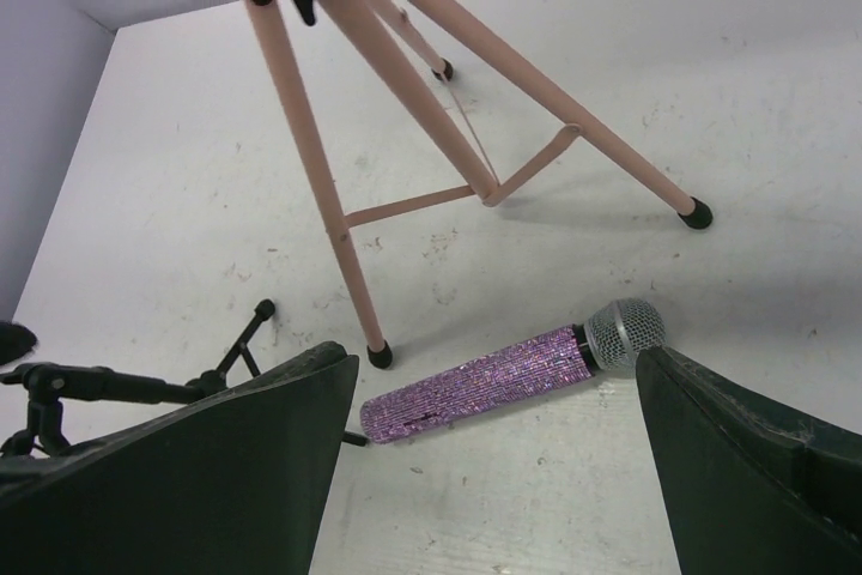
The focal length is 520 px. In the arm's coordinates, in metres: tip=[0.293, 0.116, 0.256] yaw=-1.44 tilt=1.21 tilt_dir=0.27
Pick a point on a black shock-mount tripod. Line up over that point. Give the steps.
Black shock-mount tripod: pixel (54, 382)
Spot straight below the gripper: (616, 414)
Error right in the image ≈ -0.295 m
Error up in the image ≈ 0.009 m
Image right, in the arm's axes = (cos(yaw), sin(yaw)) = (cos(-1.44), sin(-1.44)) = (0.130, -0.991)
Image up, in the arm's axes = (-sin(yaw), cos(yaw)) = (0.991, 0.130)
Move = error right · image right + error up · image up = -0.295 · (0.130, -0.991) + 0.009 · (0.991, 0.130) = (-0.029, 0.294) m
Goal = tip + move = (0.293, 0.116) + (-0.029, 0.294) = (0.264, 0.410) m
Length of the move = √((-0.029)² + 0.294²) = 0.295 m
Lined up before the move (within 0.02 m)? 0.295 ≥ 0.02, so no
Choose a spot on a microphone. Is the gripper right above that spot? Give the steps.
Microphone: pixel (544, 364)
Spot straight below the gripper: (616, 414)
Error right in the image ≈ -0.042 m
Error up in the image ≈ 0.032 m
Image right, in the arm's axes = (cos(yaw), sin(yaw)) = (cos(-1.44), sin(-1.44)) = (0.130, -0.991)
Image up, in the arm's axes = (-sin(yaw), cos(yaw)) = (0.991, 0.130)
Move = error right · image right + error up · image up = -0.042 · (0.130, -0.991) + 0.032 · (0.991, 0.130) = (0.026, 0.046) m
Goal = tip + move = (0.293, 0.116) + (0.026, 0.046) = (0.319, 0.162) m
Length of the move = √(0.026² + 0.046²) = 0.053 m
Lined up (within 0.02 m)? 0.053 ≥ 0.02, so no
